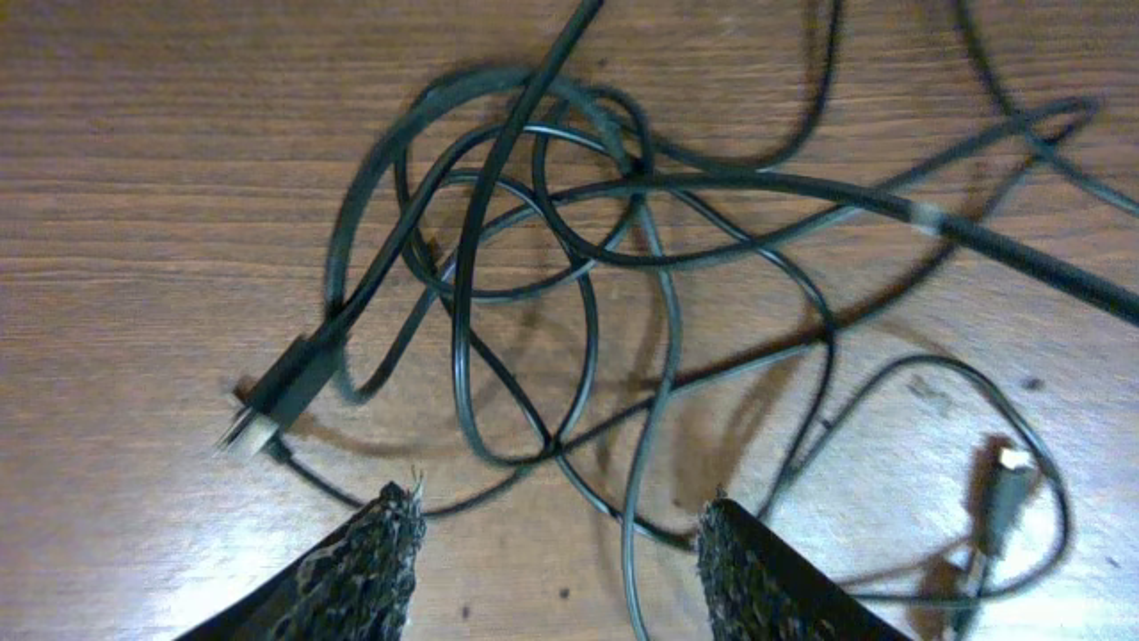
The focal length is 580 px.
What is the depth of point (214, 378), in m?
0.189
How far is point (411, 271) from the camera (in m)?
0.177
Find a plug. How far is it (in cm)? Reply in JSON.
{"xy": [303, 371], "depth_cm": 18.6}
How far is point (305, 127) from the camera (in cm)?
17.0
